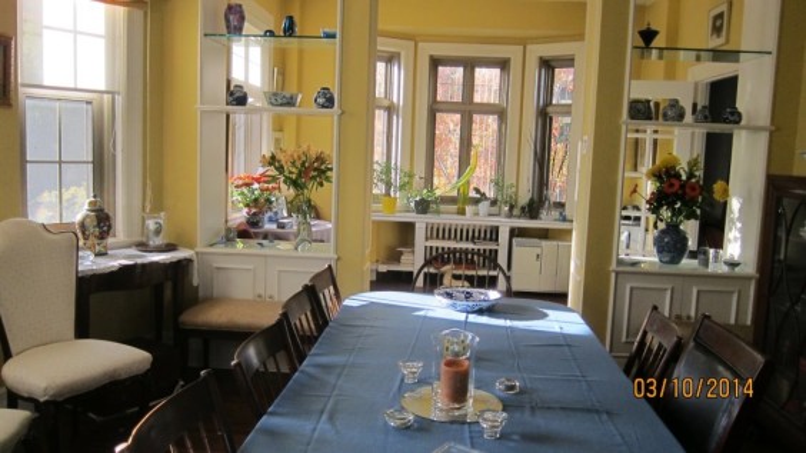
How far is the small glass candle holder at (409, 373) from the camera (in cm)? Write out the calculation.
Edge pixels: (398, 366), (423, 366)
True size ≈ 7.6 cm
Size in pixels = 423 - 398 = 25 px
Focal length ≈ 670 px
Distance = focal length * true size / size in pixels = 670 * 7.6 / 25 = 203.7 cm
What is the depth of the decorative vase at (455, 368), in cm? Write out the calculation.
Edge pixels: (458, 328), (451, 419)
True size ≈ 24.7 cm
Size in pixels = sqrt((458 - 451)^2 + (419 - 328)^2) = 91 px
Distance = focal length * true size / size in pixels = 670 * 24.7 / 91 = 181.9 cm
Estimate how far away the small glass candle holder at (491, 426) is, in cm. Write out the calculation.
Edge pixels: (478, 419), (507, 419)
True size ≈ 7.1 cm
Size in pixels = 507 - 478 = 29 px
Distance = focal length * true size / size in pixels = 670 * 7.1 / 29 = 164.0 cm
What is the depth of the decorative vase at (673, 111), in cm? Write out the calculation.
Edge pixels: (661, 111), (685, 111)
True size ≈ 13.8 cm
Size in pixels = 685 - 661 = 24 px
Distance = focal length * true size / size in pixels = 670 * 13.8 / 24 = 385.2 cm
